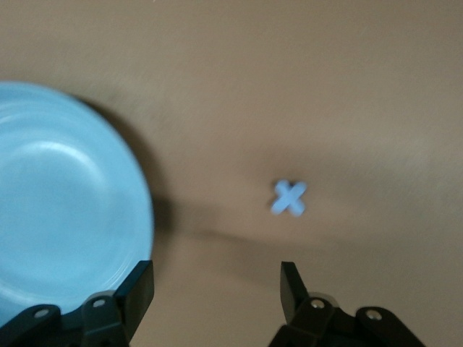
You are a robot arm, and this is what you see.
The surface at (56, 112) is 0.7 inches above the table.
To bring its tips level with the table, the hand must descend 2.5 inches.
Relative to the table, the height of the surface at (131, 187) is 0.7 inches.
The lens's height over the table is 8.6 inches.
